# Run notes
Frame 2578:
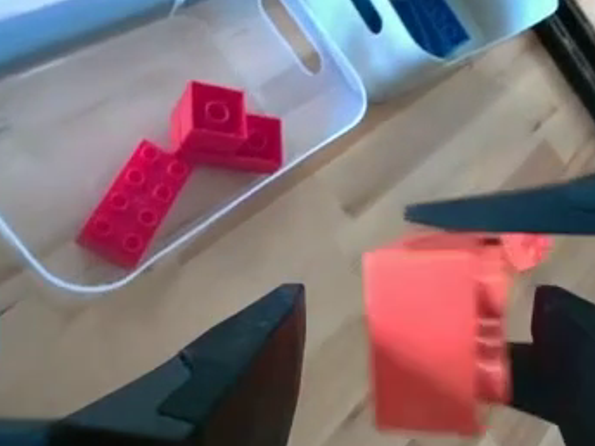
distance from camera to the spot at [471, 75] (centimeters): 49
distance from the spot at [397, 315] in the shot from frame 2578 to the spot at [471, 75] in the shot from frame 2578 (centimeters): 43
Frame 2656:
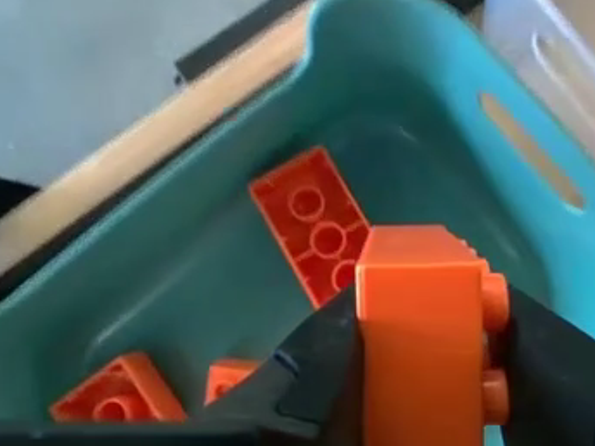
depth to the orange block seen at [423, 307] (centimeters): 8
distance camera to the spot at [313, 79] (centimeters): 19
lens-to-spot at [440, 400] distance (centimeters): 8
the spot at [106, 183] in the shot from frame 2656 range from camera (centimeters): 24
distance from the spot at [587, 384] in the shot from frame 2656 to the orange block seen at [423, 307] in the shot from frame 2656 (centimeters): 3
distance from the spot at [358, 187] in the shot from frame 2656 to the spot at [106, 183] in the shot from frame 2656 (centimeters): 10
